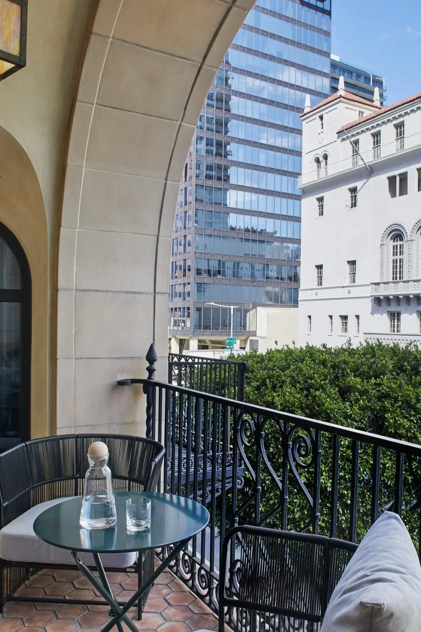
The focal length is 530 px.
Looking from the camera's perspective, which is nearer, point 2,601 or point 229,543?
point 229,543

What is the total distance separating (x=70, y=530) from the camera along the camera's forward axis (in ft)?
6.16

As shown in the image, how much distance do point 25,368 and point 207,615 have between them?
2186 mm

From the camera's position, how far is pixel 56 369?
3349mm

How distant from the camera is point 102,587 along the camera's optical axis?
1.92 m

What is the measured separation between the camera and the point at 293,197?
62.5m

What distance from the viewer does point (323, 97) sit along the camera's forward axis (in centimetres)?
6489

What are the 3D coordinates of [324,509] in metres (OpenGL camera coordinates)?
(2.06, -3.50, -9.43)

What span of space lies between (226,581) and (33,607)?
1.10 metres

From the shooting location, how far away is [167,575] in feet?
9.85

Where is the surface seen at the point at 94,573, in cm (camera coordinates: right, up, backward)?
(-60, -134, -275)

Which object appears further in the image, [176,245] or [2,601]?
[176,245]

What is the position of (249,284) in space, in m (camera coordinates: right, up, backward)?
(4.30, 3.37, -58.71)

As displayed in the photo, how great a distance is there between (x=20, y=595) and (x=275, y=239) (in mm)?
59491

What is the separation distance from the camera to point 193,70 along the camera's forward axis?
3.31 metres

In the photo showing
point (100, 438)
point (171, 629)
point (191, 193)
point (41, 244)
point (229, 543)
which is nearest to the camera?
point (229, 543)

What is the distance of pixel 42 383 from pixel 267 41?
216 ft

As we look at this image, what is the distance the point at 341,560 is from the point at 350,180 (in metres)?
43.1

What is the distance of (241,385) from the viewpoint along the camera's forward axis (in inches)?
325

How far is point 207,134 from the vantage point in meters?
57.4

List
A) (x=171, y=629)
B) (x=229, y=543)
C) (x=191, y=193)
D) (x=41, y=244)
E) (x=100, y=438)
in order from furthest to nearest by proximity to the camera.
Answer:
(x=191, y=193) > (x=41, y=244) > (x=100, y=438) > (x=171, y=629) > (x=229, y=543)

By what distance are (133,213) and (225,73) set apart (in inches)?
2376

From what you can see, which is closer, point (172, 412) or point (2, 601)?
point (2, 601)
